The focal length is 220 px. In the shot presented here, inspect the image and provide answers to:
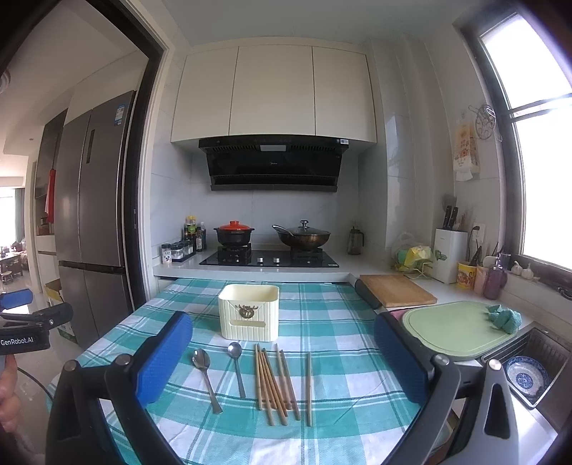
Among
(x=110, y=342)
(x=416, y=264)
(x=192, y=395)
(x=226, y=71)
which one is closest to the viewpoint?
(x=192, y=395)

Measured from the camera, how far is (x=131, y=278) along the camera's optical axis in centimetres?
96.6

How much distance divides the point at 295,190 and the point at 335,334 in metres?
1.111

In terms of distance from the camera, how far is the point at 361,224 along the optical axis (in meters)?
1.456

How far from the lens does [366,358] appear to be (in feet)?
1.530

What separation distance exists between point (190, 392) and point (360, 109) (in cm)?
149.4

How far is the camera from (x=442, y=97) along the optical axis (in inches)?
30.51

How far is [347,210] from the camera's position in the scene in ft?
5.088

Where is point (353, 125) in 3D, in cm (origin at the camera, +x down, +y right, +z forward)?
(-71.6, 42.0, 109.7)

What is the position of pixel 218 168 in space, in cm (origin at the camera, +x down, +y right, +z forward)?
(-52.0, -42.2, 134.4)

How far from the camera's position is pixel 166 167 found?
3.624 ft

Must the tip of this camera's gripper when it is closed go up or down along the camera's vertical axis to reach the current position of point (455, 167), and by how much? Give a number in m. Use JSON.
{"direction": "up", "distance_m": 0.424}

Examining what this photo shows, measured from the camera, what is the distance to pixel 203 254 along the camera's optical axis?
136.6 centimetres

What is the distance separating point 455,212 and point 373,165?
23.72 inches

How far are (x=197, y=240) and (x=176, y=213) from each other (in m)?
0.252

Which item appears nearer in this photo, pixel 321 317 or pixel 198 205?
pixel 321 317

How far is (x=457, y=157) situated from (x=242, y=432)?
126.3 centimetres

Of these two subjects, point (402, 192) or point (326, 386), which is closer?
point (326, 386)

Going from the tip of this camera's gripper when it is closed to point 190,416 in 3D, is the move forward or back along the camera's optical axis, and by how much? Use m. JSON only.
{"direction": "forward", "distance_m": 0.148}

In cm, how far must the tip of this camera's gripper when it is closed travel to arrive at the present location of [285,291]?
82.5

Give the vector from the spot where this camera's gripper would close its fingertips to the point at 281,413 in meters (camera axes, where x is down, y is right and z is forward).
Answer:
(0.260, -0.002, 0.180)

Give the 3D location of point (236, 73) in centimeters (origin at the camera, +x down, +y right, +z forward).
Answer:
(-108.5, -28.5, 103.1)

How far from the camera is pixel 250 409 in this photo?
320mm

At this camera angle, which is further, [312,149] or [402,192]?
[312,149]

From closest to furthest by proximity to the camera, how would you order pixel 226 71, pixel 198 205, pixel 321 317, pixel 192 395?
pixel 192 395 < pixel 321 317 < pixel 226 71 < pixel 198 205

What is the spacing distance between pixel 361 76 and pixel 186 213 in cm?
154.5

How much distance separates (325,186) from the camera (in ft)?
4.696
